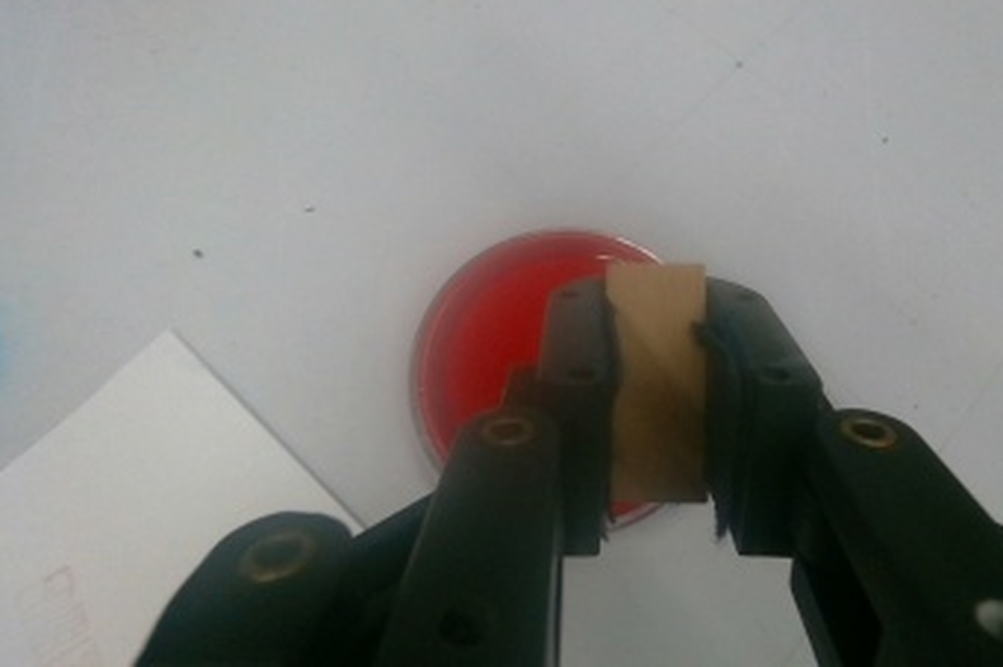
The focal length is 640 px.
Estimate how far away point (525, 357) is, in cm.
16.5
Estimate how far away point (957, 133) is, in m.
0.209
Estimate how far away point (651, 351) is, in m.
0.095
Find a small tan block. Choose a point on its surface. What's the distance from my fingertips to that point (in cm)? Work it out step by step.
Where the fingertips would meet: pixel (649, 351), depth ≈ 11.2 cm
Small tan block: pixel (657, 389), depth ≈ 9.4 cm
Ahead = object depth - fingertip depth = 9.4 - 11.2 = -1.8 cm
Right of the fingertips ≈ 0.0 cm
Down from the fingertips ≈ 0.5 cm
Total distance = √(ahead² + right² + down²) = √((-1.8)² + 0.0² + 0.5²) = 1.9 cm
